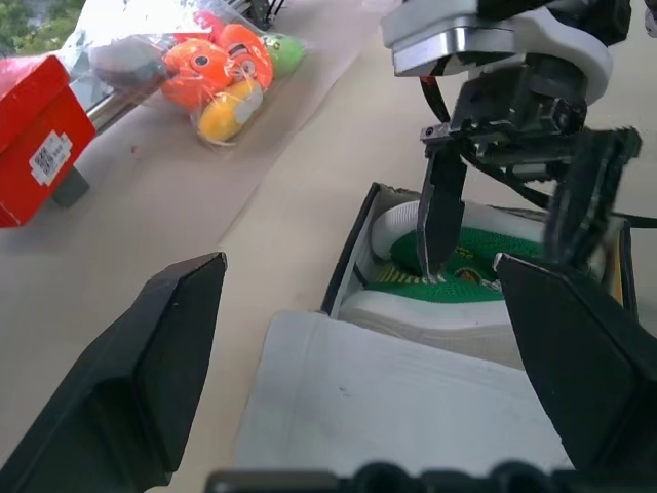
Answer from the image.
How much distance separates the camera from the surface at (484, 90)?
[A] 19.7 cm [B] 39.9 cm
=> [A]
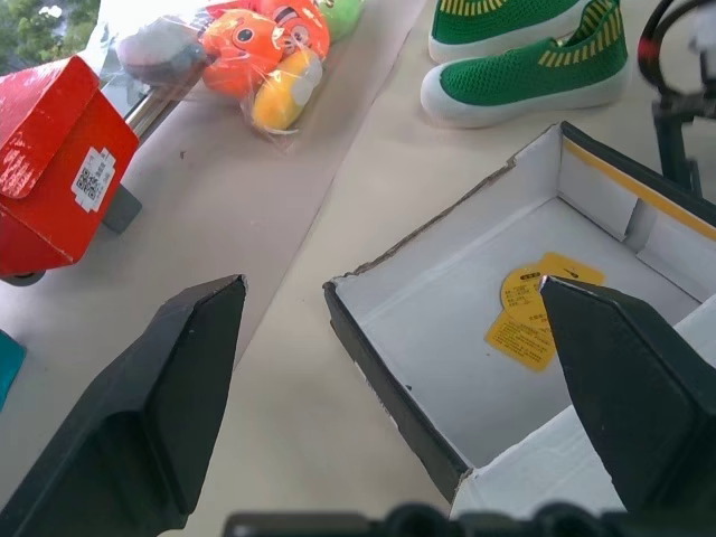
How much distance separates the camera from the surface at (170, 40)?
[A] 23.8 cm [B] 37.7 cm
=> [B]
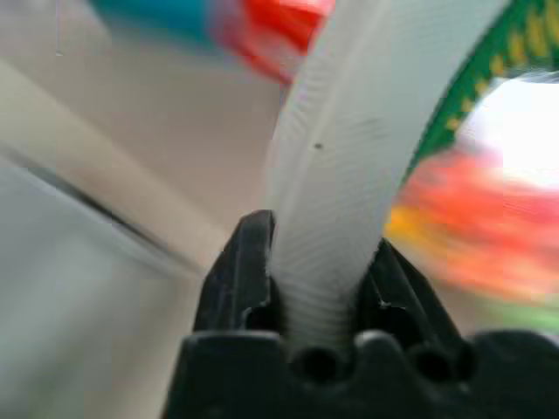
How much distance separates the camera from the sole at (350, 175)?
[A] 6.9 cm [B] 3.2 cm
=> [A]
